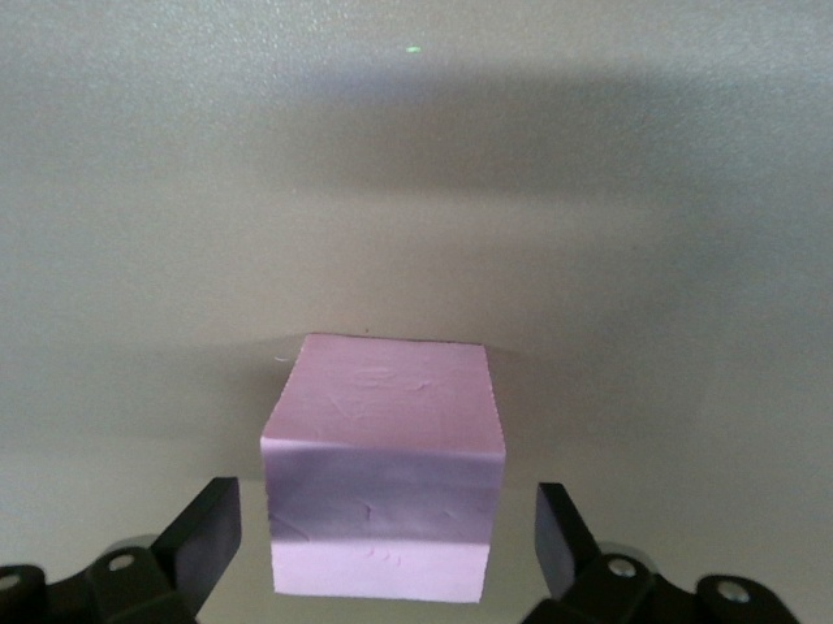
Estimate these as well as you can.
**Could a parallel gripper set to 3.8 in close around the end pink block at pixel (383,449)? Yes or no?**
yes

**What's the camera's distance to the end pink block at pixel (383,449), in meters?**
Somewhere near 0.130 m.

